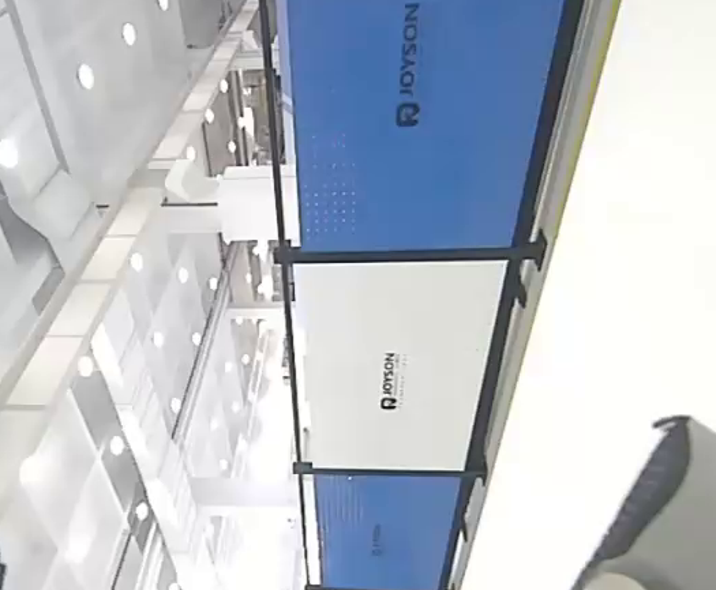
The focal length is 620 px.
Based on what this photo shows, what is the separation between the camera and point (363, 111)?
1.58m

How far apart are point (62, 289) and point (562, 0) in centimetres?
398.5

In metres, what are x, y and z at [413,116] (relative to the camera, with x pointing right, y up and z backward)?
(0.127, 0.406, -1.597)

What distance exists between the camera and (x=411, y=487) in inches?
111.74

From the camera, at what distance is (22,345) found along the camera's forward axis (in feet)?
13.44

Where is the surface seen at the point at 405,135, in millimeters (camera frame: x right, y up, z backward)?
(110, 370, -1627)

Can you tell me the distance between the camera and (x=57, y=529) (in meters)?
4.12

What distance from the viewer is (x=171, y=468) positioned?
16.754ft

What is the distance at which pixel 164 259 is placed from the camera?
5354mm

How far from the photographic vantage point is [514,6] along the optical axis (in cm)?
147.5

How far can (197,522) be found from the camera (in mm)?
5218

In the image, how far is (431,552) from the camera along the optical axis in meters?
3.12

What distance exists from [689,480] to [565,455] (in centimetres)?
41.1

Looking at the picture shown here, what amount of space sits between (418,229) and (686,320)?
1498 mm

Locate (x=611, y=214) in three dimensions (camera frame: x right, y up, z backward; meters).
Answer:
(0.159, 0.045, -0.412)

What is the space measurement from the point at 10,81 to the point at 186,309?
2080 millimetres

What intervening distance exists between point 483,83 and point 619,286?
4.157ft
